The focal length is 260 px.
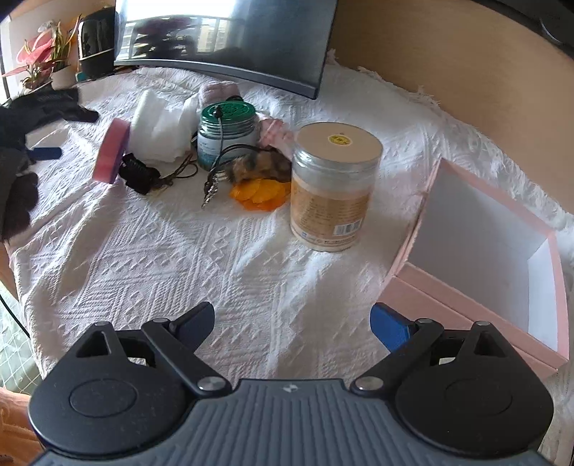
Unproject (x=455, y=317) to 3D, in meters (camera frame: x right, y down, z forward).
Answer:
(0.124, 0.058, 0.174)

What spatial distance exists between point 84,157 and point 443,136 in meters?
0.566

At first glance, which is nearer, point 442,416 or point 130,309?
point 442,416

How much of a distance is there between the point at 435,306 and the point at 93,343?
21.0 cm

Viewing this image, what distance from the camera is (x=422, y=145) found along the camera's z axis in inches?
12.73

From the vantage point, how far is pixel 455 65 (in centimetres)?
27.9

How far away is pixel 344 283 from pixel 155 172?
255mm

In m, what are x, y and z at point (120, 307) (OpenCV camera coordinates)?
(-0.156, 0.059, 0.202)

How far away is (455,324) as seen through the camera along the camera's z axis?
0.178 meters

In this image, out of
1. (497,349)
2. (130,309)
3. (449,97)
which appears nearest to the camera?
(497,349)

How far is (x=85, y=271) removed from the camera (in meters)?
0.216

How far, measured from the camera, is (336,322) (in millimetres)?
214

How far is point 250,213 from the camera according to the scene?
0.288m

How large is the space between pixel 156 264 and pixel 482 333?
255mm

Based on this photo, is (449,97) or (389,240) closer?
(389,240)

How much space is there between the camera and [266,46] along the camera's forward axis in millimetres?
308

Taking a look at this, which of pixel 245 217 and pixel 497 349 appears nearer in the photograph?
pixel 497 349

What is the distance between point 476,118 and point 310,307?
37.1cm

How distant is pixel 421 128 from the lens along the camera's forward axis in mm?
320

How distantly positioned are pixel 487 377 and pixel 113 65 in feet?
3.303

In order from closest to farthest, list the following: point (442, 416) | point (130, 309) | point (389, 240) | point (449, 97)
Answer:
1. point (442, 416)
2. point (130, 309)
3. point (389, 240)
4. point (449, 97)

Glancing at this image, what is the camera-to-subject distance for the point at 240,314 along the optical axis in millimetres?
212

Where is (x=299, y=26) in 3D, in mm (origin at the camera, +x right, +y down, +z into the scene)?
(7, -278, 265)
